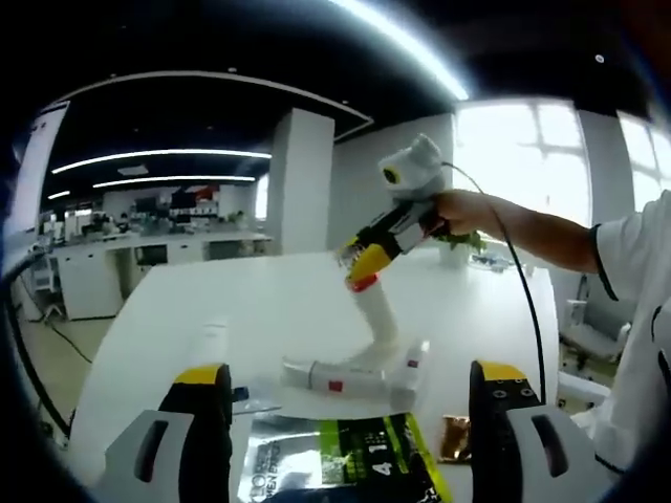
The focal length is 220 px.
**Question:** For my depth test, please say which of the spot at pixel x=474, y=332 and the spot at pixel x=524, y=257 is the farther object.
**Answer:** the spot at pixel x=524, y=257

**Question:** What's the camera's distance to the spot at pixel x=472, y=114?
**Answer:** roughly 196.8 centimetres

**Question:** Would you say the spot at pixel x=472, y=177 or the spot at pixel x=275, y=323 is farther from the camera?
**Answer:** the spot at pixel x=472, y=177

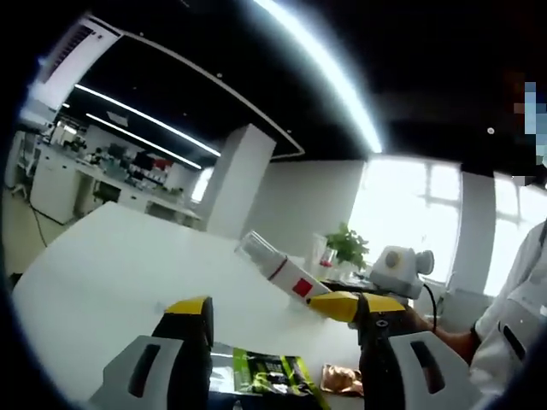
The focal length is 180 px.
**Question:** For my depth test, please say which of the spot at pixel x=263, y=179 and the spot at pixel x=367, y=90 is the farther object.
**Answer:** the spot at pixel x=263, y=179

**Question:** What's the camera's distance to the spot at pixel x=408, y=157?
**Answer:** roughly 230.9 centimetres

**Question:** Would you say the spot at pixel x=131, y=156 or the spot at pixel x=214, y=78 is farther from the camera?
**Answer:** the spot at pixel x=131, y=156

